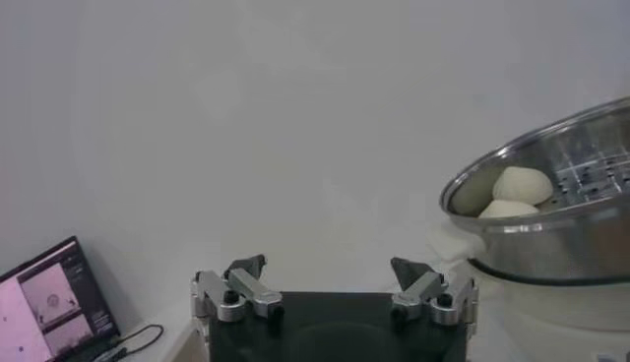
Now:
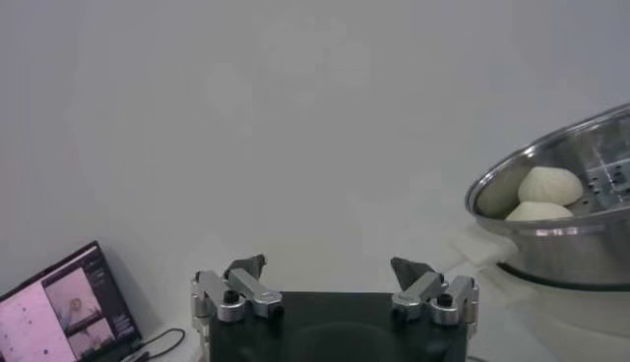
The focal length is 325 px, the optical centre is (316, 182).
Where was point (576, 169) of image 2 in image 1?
[547, 170]
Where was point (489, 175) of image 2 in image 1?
[465, 175]
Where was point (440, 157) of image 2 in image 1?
[421, 157]
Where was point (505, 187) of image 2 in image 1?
[479, 186]
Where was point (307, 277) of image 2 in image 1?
[289, 274]
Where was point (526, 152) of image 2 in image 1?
[500, 153]
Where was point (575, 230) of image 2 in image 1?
[537, 228]
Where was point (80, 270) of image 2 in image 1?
[57, 265]
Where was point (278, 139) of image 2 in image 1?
[261, 136]
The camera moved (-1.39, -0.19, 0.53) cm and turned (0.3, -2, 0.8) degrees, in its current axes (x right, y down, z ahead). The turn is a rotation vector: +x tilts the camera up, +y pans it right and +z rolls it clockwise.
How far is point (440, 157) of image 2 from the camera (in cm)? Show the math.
In image 1: (421, 157)
Lens distortion: small
Without the rotation = (421, 157) rotated by (-0.3, 2, -0.8) degrees = (433, 157)
Parallax in x = 433 - 440 = -7 px, too small to triangulate
Estimated depth ~ 67.7 cm
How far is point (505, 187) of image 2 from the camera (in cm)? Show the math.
In image 1: (479, 186)
Lens distortion: small
Without the rotation = (479, 186) rotated by (-0.3, 2, -0.8) degrees = (494, 185)
Parallax in x = 494 - 505 = -11 px
Pixels from centre = 494 - 316 = 178 px
Depth = (focal length * move right - pixels from centre * move ahead) / parallax = (325 * (-1.39) - 178 * 0.53) / (-11) = (-451.75 - 94.34) / (-11) = -546.09 / (-11) = 49.6 cm
